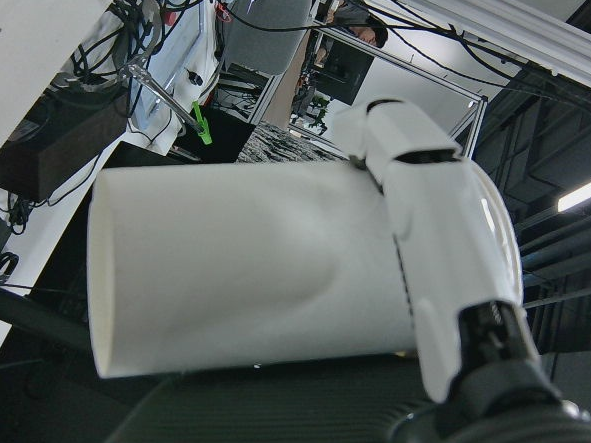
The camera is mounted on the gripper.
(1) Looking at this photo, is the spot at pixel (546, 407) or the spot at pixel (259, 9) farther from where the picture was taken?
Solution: the spot at pixel (259, 9)
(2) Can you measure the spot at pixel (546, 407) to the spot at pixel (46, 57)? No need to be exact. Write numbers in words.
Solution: five hundred fifty millimetres
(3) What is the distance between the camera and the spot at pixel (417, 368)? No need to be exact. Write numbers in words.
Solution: one hundred thirty-two millimetres
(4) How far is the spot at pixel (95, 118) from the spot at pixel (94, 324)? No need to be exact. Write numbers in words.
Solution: six hundred millimetres
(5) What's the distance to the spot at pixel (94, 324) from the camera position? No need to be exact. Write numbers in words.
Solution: one hundred twenty-one millimetres
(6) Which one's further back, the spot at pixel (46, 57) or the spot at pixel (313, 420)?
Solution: the spot at pixel (46, 57)
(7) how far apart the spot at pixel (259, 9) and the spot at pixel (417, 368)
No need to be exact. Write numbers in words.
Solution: one thousand five hundred eighty-seven millimetres
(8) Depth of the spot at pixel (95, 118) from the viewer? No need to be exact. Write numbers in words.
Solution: six hundred fifty millimetres
